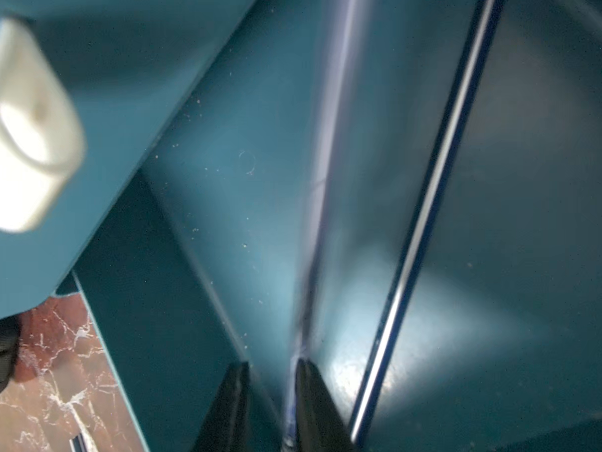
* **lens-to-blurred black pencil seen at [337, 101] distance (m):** 0.134
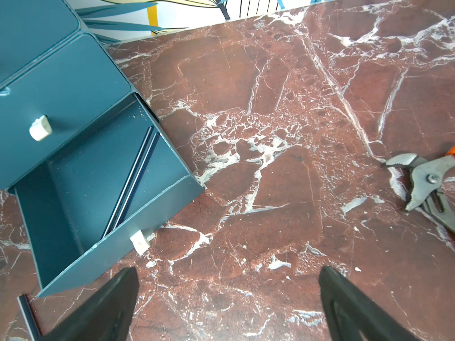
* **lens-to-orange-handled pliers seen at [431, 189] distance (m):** 0.213
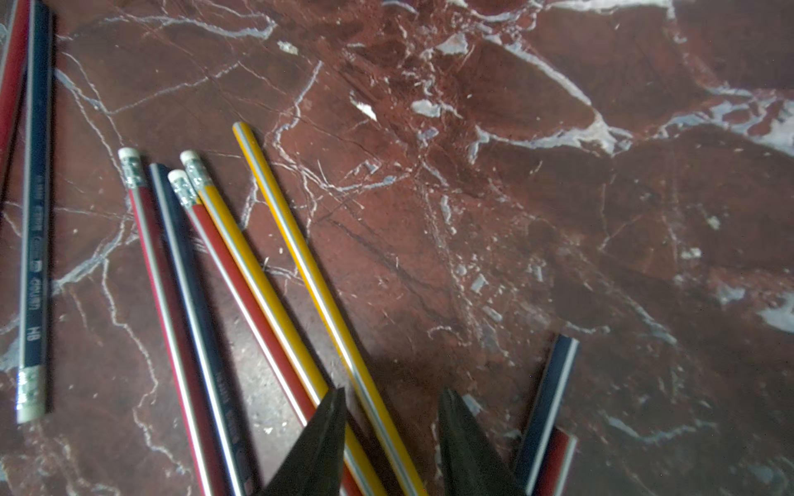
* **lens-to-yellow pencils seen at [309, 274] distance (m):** 0.115
